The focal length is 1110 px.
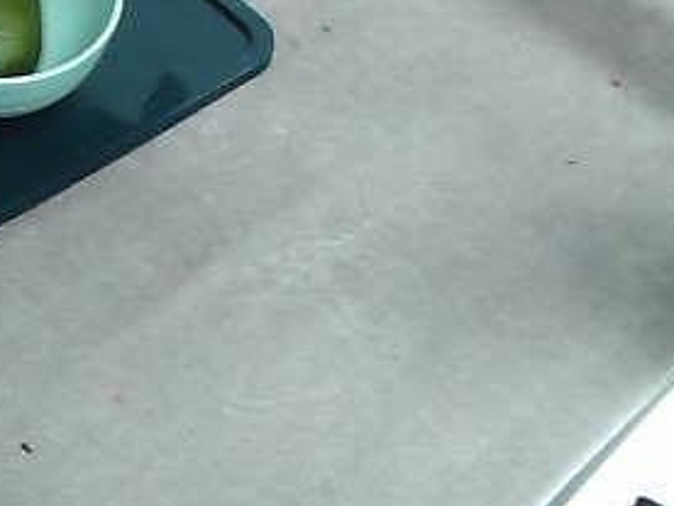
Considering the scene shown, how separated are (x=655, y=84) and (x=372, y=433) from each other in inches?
11.68

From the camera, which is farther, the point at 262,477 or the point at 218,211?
the point at 218,211

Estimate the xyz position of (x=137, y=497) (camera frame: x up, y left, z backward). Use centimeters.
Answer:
(-9.6, 7.8, -42.8)

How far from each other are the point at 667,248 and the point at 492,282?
10.0 centimetres

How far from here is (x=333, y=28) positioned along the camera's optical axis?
0.622 metres

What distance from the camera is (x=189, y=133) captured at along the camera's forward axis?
550mm

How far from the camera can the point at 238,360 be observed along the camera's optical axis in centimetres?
47.7

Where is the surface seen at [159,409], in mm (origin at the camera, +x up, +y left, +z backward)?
(-65, 73, -454)

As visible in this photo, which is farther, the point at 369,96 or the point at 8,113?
the point at 369,96

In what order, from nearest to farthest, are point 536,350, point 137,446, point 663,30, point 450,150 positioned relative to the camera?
point 137,446 < point 536,350 < point 450,150 < point 663,30

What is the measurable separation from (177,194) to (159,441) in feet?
0.432

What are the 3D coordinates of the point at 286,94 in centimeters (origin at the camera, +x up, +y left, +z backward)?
(8.3, 2.6, -58.2)

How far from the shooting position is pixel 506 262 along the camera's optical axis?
1.792 ft

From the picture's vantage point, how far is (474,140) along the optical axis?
59.2 cm

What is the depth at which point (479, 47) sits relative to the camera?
25.11 inches

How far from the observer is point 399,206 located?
0.552 metres

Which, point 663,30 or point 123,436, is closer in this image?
point 123,436

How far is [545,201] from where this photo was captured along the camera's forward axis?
22.72 inches

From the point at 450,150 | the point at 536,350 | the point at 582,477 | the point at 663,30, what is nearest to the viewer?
the point at 582,477

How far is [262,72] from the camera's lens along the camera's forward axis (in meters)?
0.587

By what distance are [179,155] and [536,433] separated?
212 mm

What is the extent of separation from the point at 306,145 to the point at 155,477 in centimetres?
20.1

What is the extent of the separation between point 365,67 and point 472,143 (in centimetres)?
7.2
